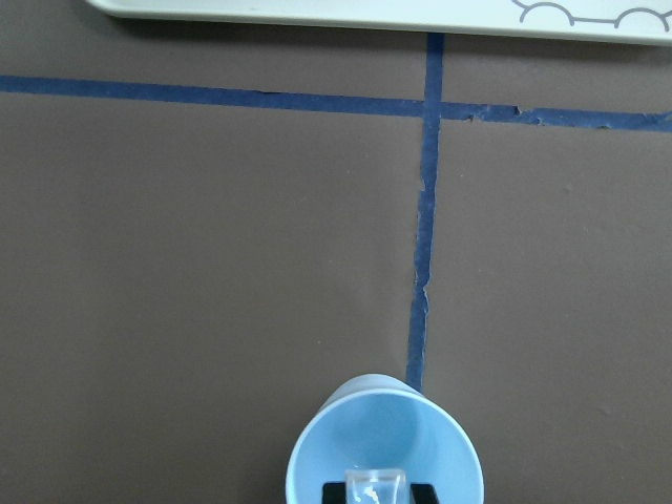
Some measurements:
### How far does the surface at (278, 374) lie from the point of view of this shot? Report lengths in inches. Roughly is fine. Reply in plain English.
11 inches, roughly.

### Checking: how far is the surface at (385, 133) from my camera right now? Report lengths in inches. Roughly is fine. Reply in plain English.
Maybe 11 inches.

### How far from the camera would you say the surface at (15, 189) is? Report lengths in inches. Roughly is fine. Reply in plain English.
Its depth is about 11 inches.

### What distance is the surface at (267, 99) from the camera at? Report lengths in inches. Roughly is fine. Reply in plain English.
The camera is 11 inches from the surface at (267, 99).

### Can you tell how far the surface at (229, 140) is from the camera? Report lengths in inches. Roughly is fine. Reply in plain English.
Maybe 11 inches.

